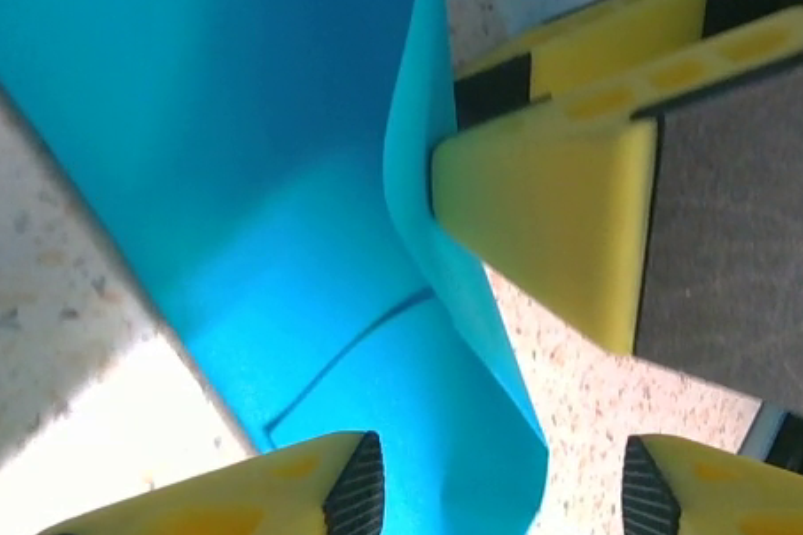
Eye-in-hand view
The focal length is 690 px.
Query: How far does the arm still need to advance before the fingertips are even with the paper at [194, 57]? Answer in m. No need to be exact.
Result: About 0.04 m, forward only.
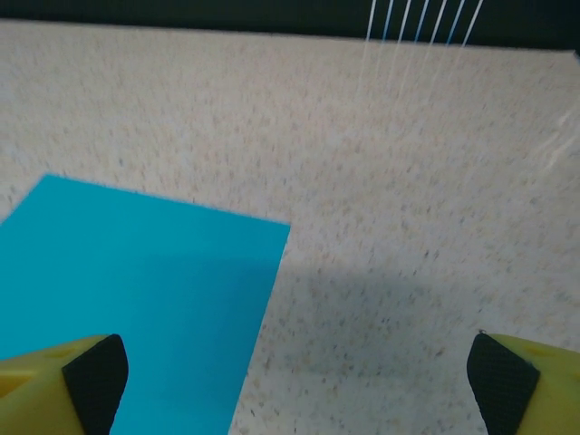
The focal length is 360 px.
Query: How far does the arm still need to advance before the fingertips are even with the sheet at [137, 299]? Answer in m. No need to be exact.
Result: About 0.10 m, forward only.
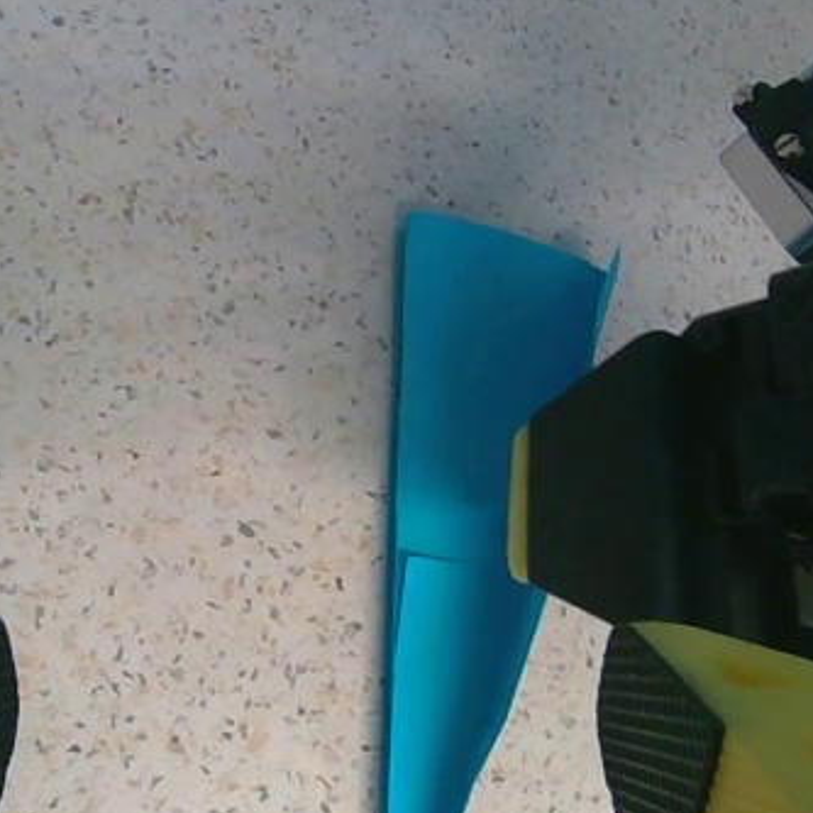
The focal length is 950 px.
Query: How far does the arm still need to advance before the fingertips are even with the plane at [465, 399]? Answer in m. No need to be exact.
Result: About 0.17 m, forward only.
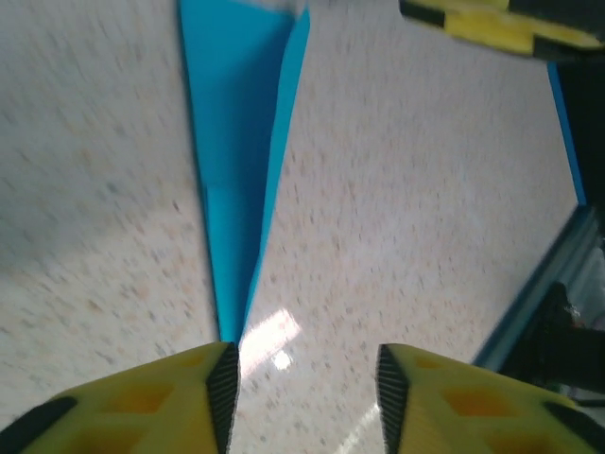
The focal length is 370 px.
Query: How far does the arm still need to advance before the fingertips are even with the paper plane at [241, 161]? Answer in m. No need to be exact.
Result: About 0.13 m, forward only.
